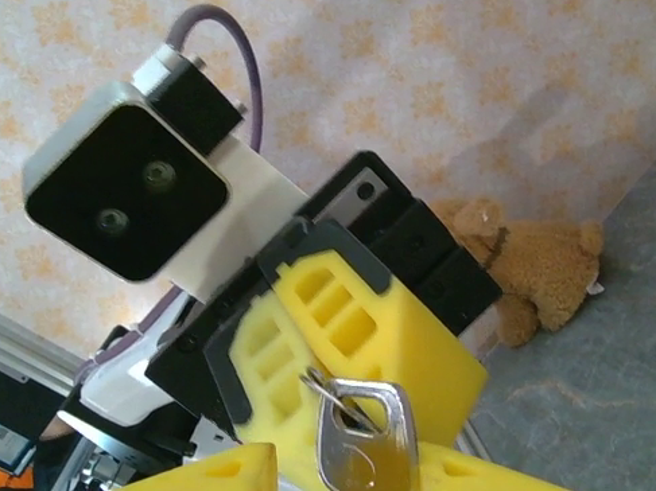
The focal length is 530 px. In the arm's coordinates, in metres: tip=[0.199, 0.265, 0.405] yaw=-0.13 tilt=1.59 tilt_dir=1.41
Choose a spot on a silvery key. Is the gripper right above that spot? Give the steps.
Silvery key: at (372, 451)
Where the gripper would land: (342, 466)
Error right in the image ≈ 0.007 m
Error up in the image ≈ -0.001 m
Image right, in the arm's axes = (cos(yaw), sin(yaw)) = (cos(-0.13), sin(-0.13)) = (0.992, -0.130)
Image up, in the arm's axes = (-sin(yaw), cos(yaw)) = (0.130, 0.992)
Move = error right × image right + error up × image up = 0.007 × (0.992, -0.130) + (-0.001) × (0.130, 0.992) = (0.007, -0.002) m
New position = tip + move = (0.199, 0.265) + (0.007, -0.002) = (0.206, 0.263) m
Length of the move = √(0.007² + (-0.002)²) = 0.007 m
Lined up (within 0.02 m)? 0.007 < 0.02, so yes
